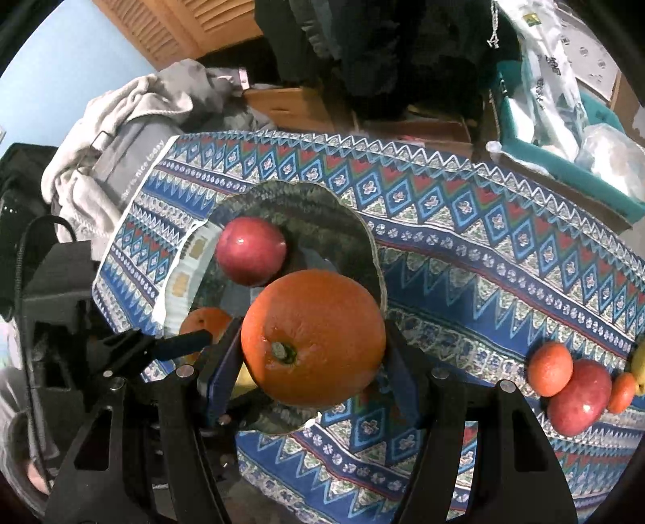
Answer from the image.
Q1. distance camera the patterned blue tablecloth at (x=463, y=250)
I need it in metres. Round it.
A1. Approximately 0.19 metres

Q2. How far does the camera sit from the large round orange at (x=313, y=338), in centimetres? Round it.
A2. Approximately 8 centimetres

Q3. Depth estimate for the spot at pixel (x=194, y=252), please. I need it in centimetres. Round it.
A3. Approximately 32 centimetres

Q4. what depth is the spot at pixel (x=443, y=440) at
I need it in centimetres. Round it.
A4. Approximately 4 centimetres

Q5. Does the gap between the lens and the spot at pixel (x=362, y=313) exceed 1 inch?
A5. Yes

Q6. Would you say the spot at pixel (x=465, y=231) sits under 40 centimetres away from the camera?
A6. Yes

